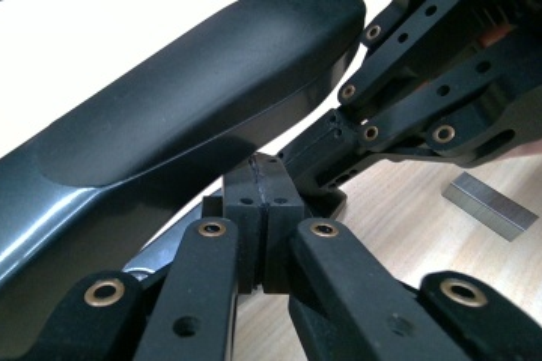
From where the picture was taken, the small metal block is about 14.6 cm away.
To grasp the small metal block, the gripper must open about 1.5 cm.
